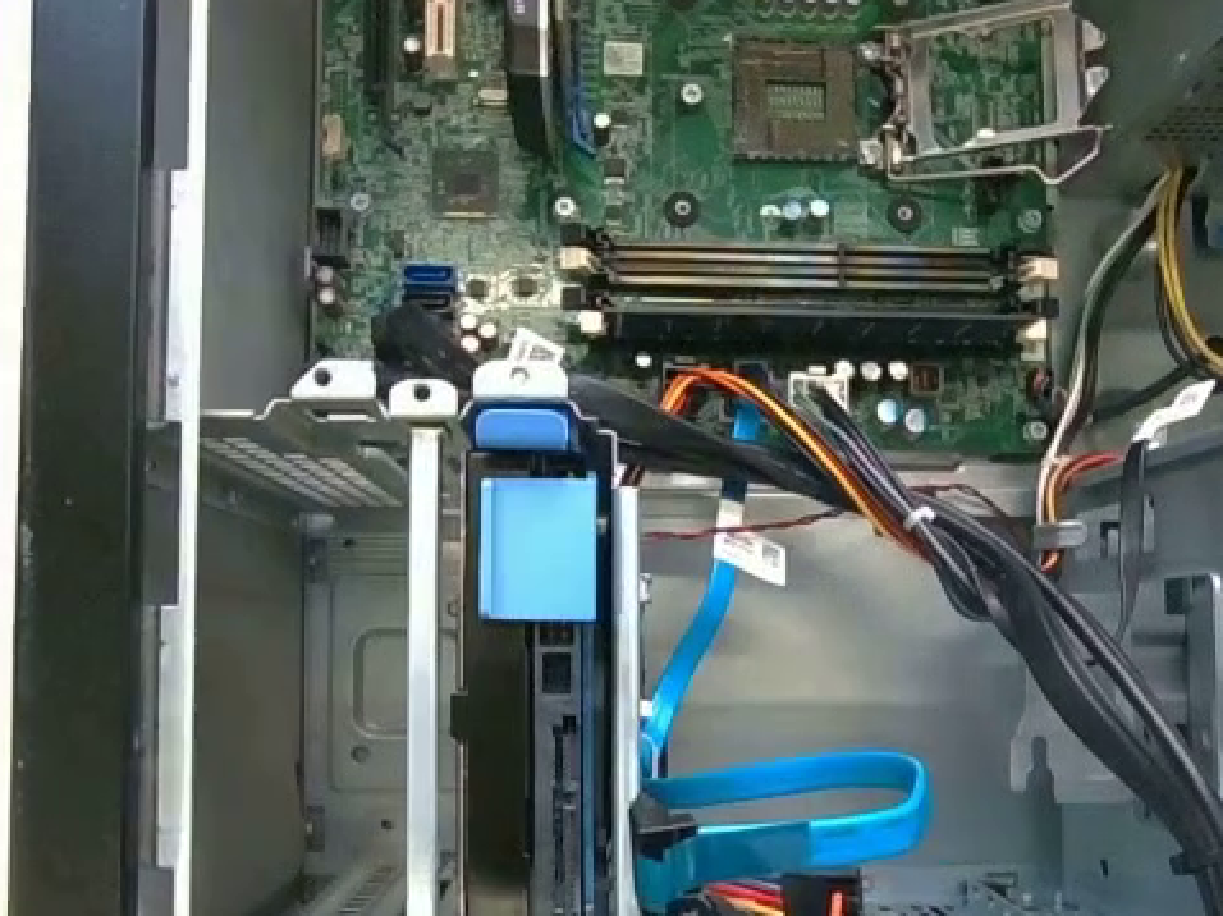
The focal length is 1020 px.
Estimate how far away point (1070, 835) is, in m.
0.330
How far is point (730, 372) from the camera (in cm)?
29.9
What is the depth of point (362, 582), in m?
0.338
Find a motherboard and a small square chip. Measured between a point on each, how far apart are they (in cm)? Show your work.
Motherboard: pixel (610, 157), depth ≈ 33.3 cm
Small square chip: pixel (461, 175), depth ≈ 32.9 cm
Offset in the image plane ≈ 4.9 cm
Depth offset = 33.3 - 32.9 = 0.4 cm
Straight-line distance = sqrt(offset in the image plane^2 + depth offset^2) = sqrt(4.9^2 + 0.4^2) = 4.9 cm
